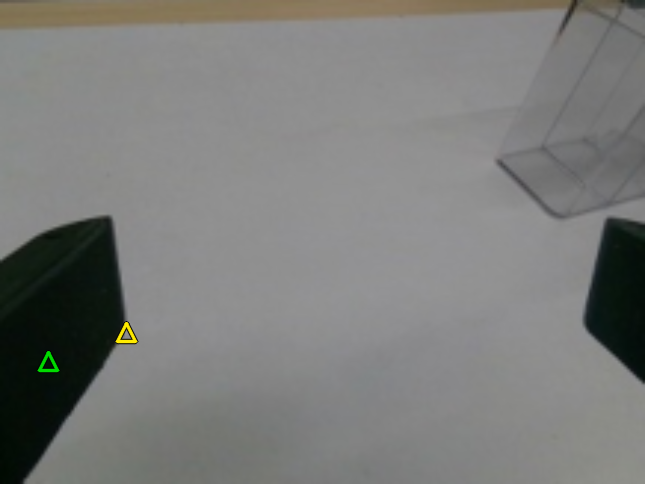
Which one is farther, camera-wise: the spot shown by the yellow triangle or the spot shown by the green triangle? The spot shown by the yellow triangle
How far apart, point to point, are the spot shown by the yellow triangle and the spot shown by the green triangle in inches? 5.2 inches
